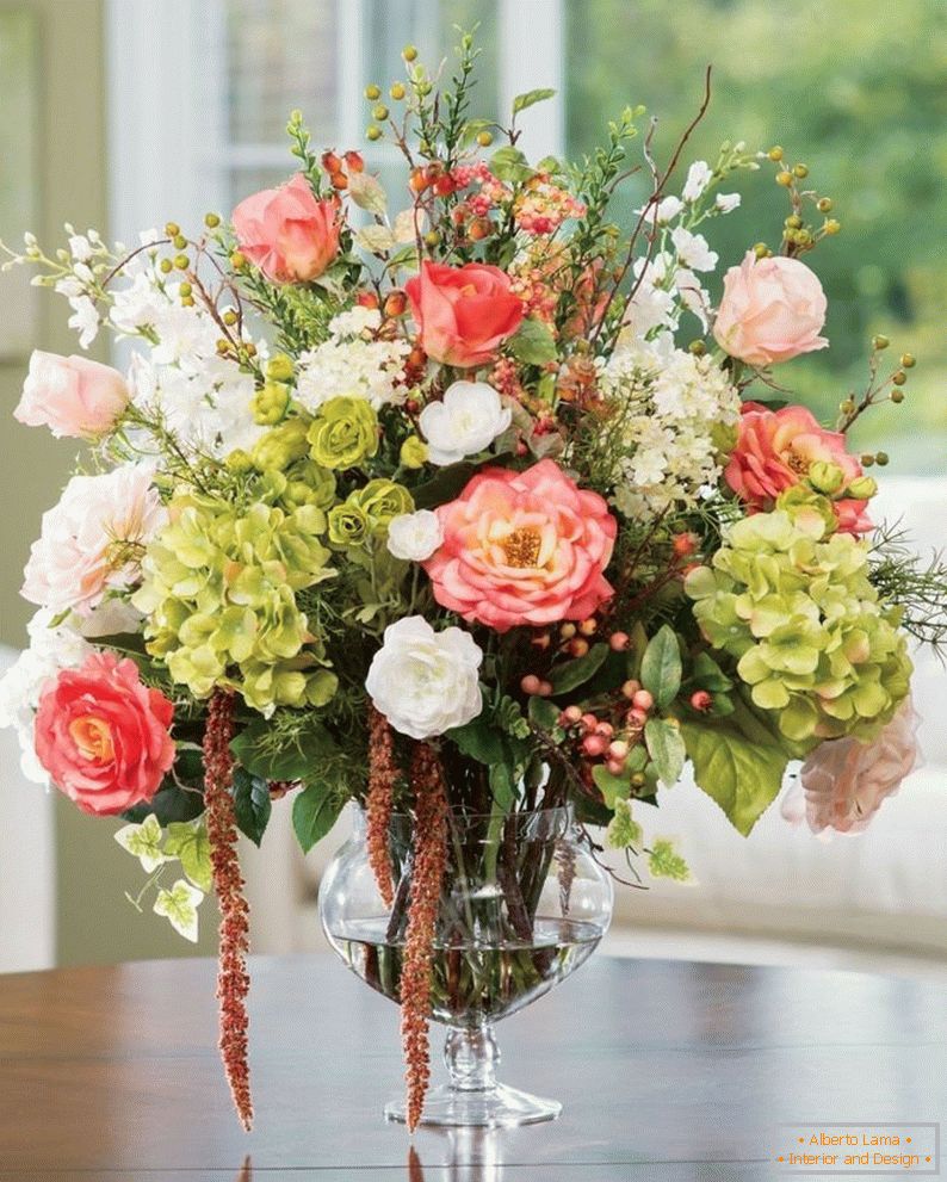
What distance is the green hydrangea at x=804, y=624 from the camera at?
roughly 1.87 m

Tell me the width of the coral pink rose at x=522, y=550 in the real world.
roughly 0.12 m

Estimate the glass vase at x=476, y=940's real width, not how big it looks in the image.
roughly 0.18 m

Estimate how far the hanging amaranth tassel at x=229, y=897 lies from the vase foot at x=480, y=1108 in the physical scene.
roughly 0.25 m

